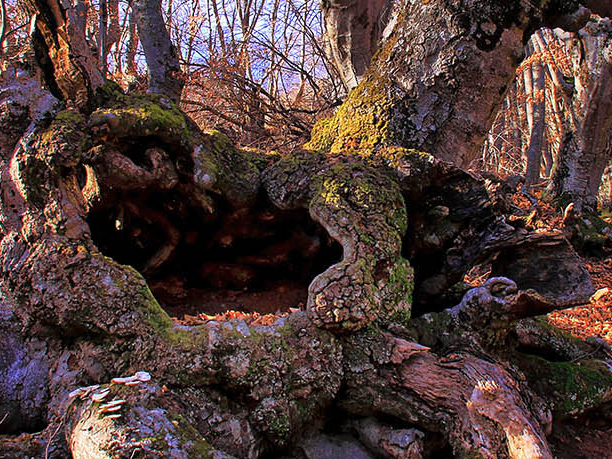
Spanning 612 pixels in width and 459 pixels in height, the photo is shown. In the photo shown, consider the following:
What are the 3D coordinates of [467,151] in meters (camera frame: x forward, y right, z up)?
(4.63, 1.10, 0.53)

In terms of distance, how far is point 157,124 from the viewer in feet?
12.1

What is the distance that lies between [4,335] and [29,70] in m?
1.54

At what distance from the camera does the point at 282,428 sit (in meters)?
3.25

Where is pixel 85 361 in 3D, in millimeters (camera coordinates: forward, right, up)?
(3353, -998, -586)

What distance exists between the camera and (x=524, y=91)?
1904 cm

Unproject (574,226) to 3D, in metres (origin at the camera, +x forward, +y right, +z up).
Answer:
(8.72, 3.43, 0.05)

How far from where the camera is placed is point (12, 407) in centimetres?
338

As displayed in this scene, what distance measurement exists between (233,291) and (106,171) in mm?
1121

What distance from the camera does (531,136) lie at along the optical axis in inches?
548

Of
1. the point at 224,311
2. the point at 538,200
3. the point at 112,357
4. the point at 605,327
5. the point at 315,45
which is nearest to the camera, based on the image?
the point at 112,357

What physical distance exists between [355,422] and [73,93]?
2309 mm

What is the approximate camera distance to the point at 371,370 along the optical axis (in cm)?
337

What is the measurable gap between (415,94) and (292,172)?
1.12 meters

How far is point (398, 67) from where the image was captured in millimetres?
4534

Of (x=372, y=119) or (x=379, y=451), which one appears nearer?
(x=379, y=451)

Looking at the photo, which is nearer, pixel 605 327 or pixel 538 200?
pixel 605 327

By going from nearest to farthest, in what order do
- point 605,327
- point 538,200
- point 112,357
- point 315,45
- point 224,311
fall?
point 112,357 < point 224,311 < point 605,327 < point 538,200 < point 315,45

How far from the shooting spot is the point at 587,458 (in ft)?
12.6

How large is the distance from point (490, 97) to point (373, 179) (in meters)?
1.35

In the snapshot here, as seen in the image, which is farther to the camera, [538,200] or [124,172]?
[538,200]

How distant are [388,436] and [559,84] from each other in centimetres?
907

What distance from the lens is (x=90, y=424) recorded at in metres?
2.83
